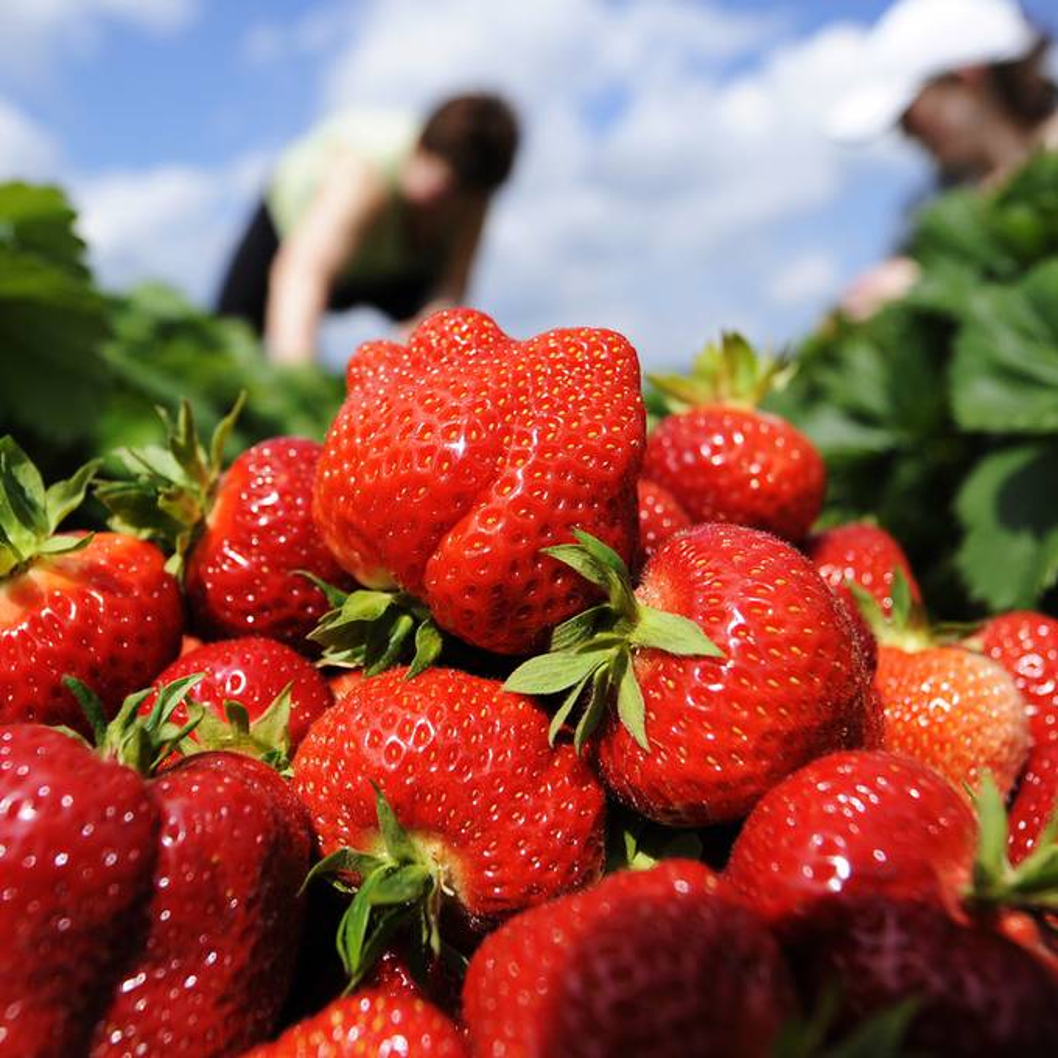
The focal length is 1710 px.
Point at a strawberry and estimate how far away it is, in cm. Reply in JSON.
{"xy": [147, 887], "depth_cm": 21.8}
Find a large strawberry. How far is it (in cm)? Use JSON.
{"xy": [704, 696], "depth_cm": 22.5}
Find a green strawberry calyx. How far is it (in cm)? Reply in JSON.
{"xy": [604, 646], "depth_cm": 23.1}
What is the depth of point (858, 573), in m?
0.268
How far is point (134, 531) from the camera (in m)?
0.257
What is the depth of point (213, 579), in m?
0.252
